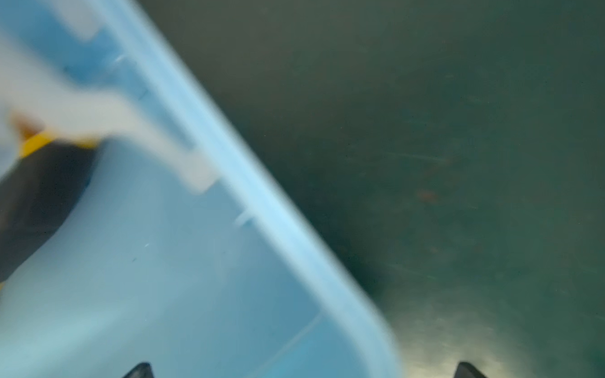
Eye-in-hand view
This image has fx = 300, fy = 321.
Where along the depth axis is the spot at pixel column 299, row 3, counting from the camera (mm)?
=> 130 mm.
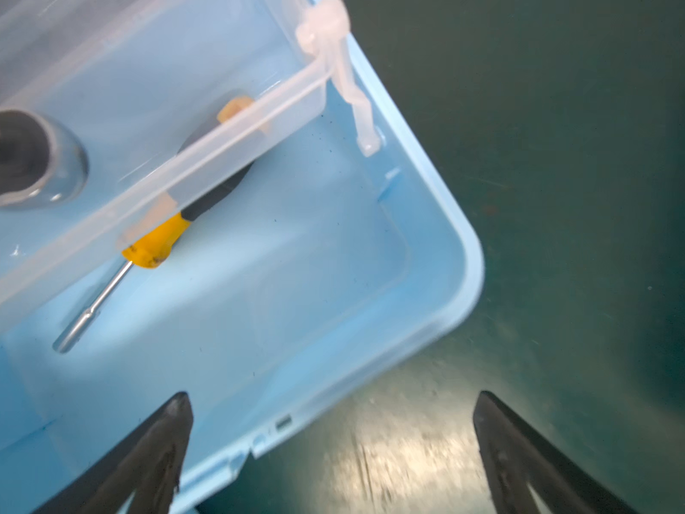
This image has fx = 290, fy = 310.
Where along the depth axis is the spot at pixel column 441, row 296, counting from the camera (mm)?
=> 110 mm.
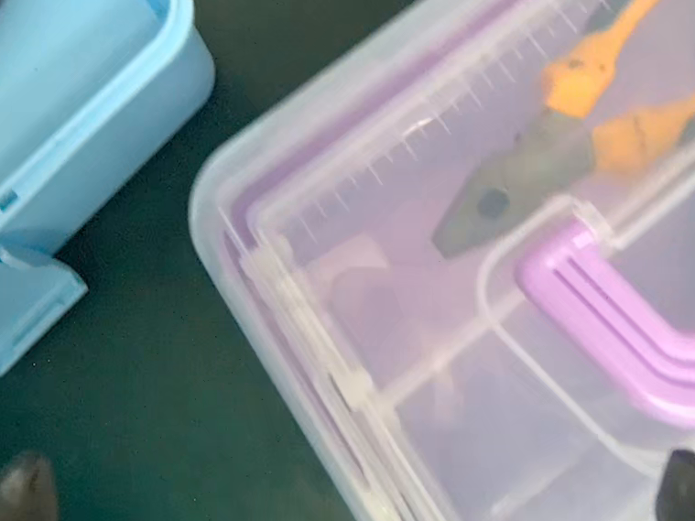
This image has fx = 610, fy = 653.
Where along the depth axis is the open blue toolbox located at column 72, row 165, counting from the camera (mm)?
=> 220 mm.
